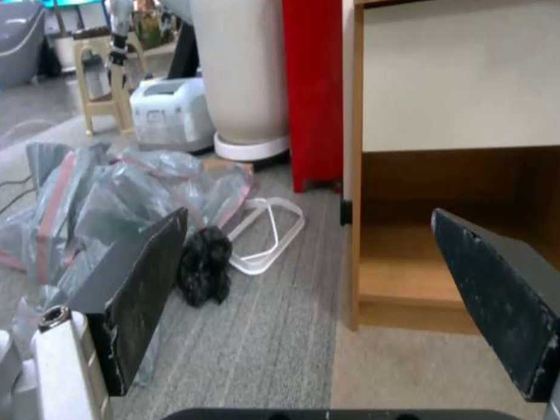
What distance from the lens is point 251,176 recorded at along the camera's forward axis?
848mm

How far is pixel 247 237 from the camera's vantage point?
2.785 ft

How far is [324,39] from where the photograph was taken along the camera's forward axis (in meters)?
0.826

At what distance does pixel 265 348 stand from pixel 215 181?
1.440 ft

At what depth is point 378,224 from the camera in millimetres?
693

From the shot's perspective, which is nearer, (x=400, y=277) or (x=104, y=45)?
(x=400, y=277)

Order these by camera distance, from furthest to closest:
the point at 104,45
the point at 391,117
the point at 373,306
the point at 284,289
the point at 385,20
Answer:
the point at 104,45
the point at 284,289
the point at 373,306
the point at 391,117
the point at 385,20

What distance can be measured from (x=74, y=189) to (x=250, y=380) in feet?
1.879

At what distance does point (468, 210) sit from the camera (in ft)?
2.281

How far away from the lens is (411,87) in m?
0.389

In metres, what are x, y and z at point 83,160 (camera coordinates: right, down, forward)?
(-0.522, -0.098, 0.783)

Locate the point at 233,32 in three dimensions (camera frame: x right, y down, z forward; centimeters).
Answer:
(-15.3, -43.5, 96.7)

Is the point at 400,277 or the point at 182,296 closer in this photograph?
the point at 400,277

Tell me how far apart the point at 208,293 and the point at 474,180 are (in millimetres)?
667

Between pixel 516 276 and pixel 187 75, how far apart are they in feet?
5.301

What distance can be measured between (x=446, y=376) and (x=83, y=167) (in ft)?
2.919

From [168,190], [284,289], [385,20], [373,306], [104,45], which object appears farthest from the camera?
[104,45]

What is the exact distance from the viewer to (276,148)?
1141mm

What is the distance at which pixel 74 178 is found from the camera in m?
0.752

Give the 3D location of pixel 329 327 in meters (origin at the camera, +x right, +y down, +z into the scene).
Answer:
(0.099, 0.175, 0.589)

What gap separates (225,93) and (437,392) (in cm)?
90.6

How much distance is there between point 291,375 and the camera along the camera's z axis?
0.524 metres

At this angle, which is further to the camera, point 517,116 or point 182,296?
point 182,296
